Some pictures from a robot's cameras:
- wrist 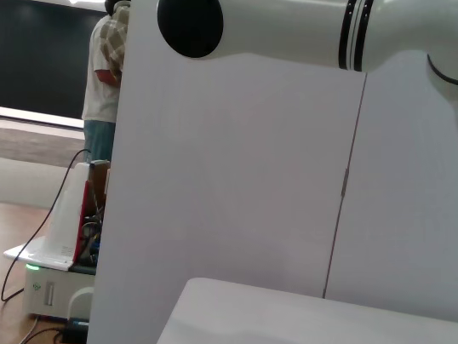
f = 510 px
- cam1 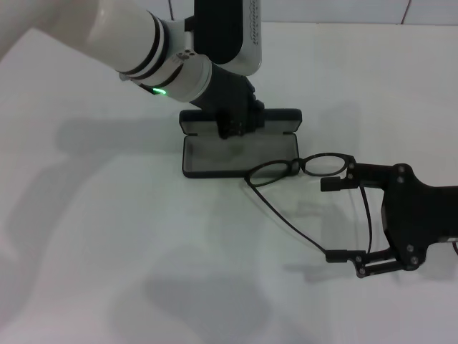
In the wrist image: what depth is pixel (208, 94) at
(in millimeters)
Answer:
776
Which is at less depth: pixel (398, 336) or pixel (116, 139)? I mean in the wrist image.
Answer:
pixel (398, 336)
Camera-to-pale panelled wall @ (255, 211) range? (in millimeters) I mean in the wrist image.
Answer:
789
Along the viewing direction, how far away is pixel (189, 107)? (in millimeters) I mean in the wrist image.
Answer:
782
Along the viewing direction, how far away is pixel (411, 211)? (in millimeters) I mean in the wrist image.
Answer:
761
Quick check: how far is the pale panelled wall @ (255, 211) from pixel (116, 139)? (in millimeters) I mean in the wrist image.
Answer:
241
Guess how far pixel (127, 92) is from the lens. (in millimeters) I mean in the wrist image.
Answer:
794
